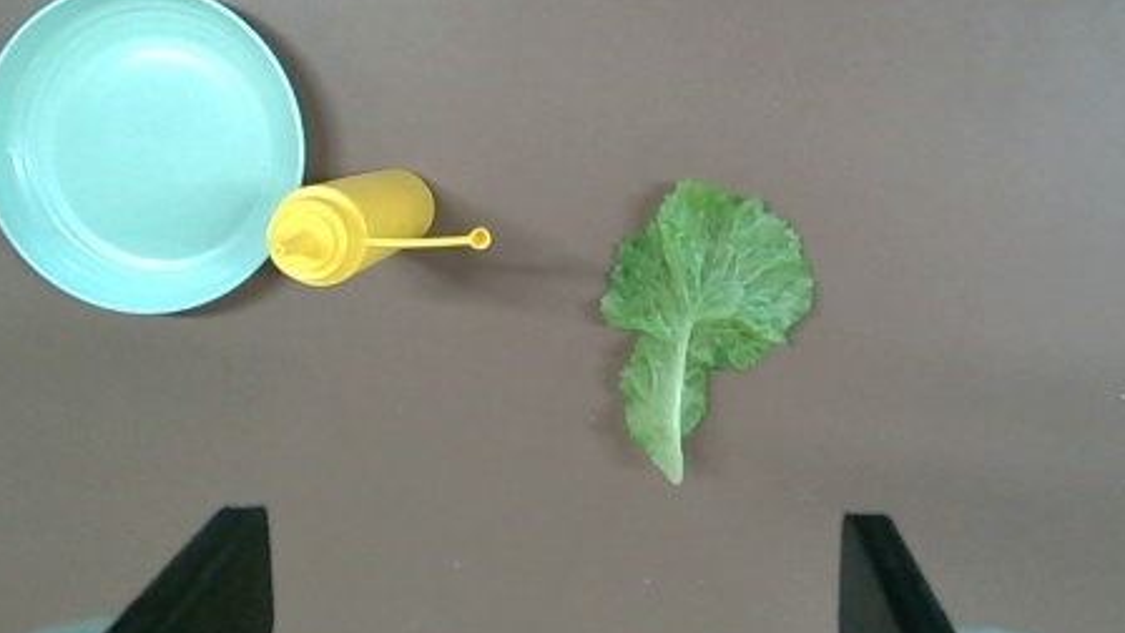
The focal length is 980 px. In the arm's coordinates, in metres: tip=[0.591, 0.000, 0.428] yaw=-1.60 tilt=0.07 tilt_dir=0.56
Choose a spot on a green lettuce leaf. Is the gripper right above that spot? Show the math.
Green lettuce leaf: at (714, 277)
Going straight down, the gripper lands at: (634, 242)
Offset right in the picture: about 0.048 m
Offset up in the picture: about -0.021 m
Picture right, in the arm's axes = (cos(yaw), sin(yaw)) = (cos(-1.60), sin(-1.60)) = (-0.029, -1.000)
Picture up, in the arm's axes = (-sin(yaw), cos(yaw)) = (1.000, -0.029)
Move = offset right * picture right + offset up * picture up = 0.048 * (-0.029, -1.000) + (-0.021) * (1.000, -0.029) = (-0.022, -0.047) m
Goal = tip + move = (0.591, 0.000) + (-0.022, -0.047) = (0.569, -0.047) m
Length of the move = sqrt((-0.022)^2 + (-0.047)^2) = 0.052 m
Lined up (within 0.02 m)? 0.052 >= 0.02, so no
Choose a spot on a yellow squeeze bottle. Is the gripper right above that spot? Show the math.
Yellow squeeze bottle: at (340, 227)
Going straight down, the gripper lands at: (634, 242)
Offset right in the picture: about -0.131 m
Offset up in the picture: about 0.025 m
Picture right, in the arm's axes = (cos(yaw), sin(yaw)) = (cos(-1.60), sin(-1.60)) = (-0.029, -1.000)
Picture up, in the arm's axes = (-sin(yaw), cos(yaw)) = (1.000, -0.029)
Move = offset right * picture right + offset up * picture up = -0.131 * (-0.029, -1.000) + 0.025 * (1.000, -0.029) = (0.029, 0.130) m
Goal = tip + move = (0.591, 0.000) + (0.029, 0.130) = (0.620, 0.130) m
Length of the move = sqrt(0.029^2 + 0.130^2) = 0.133 m
Lined up (within 0.02 m)? 0.133 >= 0.02, so no
